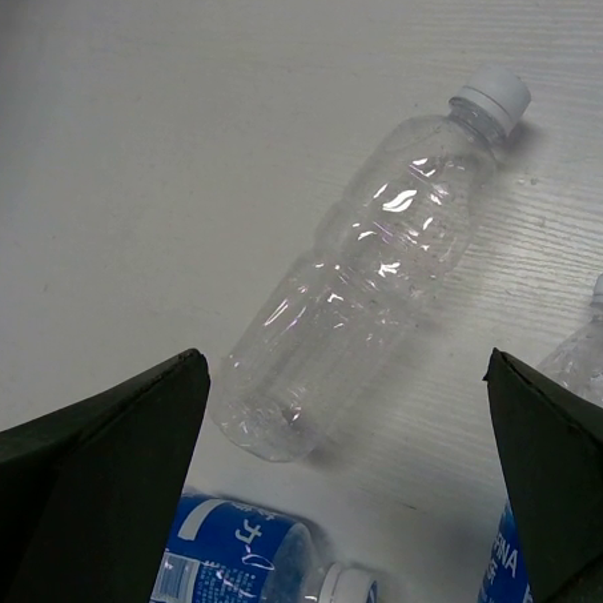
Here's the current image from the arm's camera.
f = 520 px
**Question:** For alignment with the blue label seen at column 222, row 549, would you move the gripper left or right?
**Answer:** left

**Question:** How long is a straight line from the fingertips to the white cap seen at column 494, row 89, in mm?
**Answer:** 154 mm

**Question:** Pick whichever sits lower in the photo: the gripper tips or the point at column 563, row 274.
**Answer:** the gripper tips

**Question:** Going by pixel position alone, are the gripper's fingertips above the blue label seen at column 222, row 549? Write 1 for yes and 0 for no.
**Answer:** 1

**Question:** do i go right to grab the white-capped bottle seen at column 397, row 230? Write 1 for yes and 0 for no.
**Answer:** 1

